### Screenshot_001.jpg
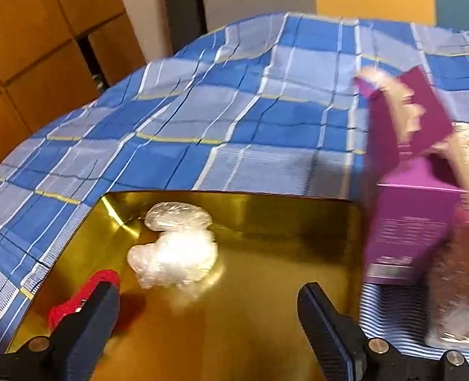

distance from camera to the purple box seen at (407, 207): 157 mm
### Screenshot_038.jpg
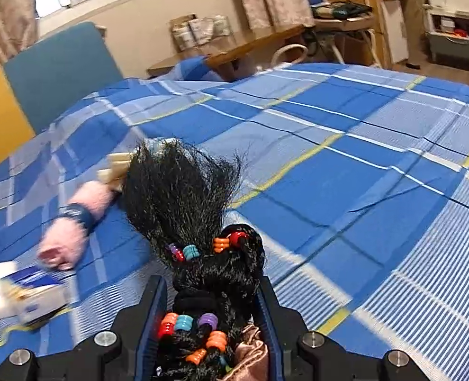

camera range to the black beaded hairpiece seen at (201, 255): 118 mm
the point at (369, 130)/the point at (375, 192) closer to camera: the point at (375, 192)
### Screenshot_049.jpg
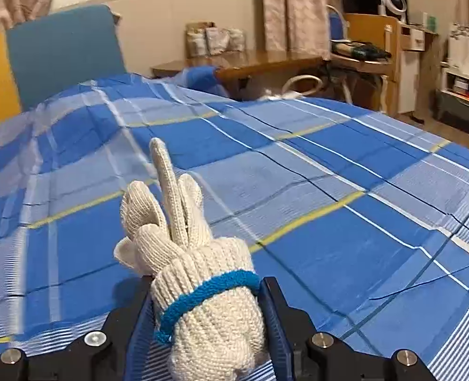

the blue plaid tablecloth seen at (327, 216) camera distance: 256 mm
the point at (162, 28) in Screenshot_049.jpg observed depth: 1179 mm
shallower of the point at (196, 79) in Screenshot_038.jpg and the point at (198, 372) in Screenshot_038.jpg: the point at (198, 372) in Screenshot_038.jpg
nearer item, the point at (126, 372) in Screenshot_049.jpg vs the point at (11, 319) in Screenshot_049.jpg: the point at (126, 372) in Screenshot_049.jpg
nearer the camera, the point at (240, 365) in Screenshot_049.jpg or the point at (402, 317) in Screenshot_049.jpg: the point at (240, 365) in Screenshot_049.jpg
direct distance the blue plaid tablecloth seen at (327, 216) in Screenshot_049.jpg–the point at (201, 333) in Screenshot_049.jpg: 196 mm
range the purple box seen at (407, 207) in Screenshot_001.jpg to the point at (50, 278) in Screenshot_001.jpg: 313 mm
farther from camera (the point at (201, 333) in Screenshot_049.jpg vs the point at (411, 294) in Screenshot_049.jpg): the point at (411, 294) in Screenshot_049.jpg
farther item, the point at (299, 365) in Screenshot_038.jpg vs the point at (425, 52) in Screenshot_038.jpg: the point at (425, 52) in Screenshot_038.jpg
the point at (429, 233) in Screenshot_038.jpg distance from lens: 180 mm
